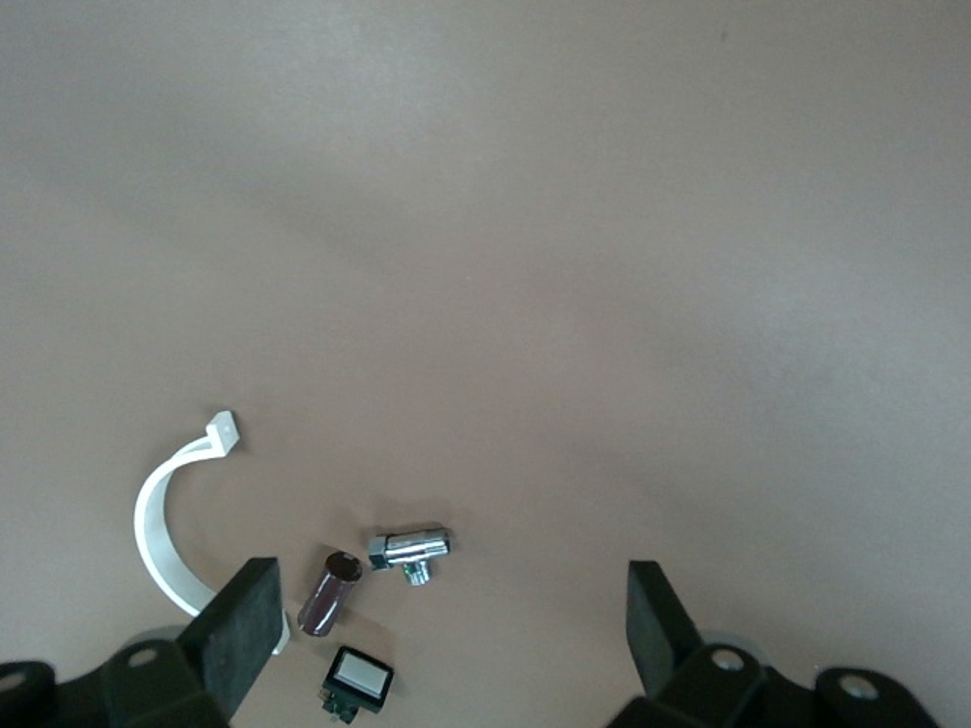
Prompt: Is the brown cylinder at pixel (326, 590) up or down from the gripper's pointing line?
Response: Down.

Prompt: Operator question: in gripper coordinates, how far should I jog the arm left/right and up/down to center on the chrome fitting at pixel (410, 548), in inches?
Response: Left 1.9 in and down 3.6 in.

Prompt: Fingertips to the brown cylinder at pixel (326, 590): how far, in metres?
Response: Around 0.312 m.

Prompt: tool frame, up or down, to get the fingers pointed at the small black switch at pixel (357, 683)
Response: Down.

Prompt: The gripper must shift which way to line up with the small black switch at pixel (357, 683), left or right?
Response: Left.

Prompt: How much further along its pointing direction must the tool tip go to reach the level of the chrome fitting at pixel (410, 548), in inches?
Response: Around 10.1 in.

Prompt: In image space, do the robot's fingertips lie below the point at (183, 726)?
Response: No.

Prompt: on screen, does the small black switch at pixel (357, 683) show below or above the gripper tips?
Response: Below.

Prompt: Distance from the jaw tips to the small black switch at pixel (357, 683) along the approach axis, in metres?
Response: Around 0.280 m.

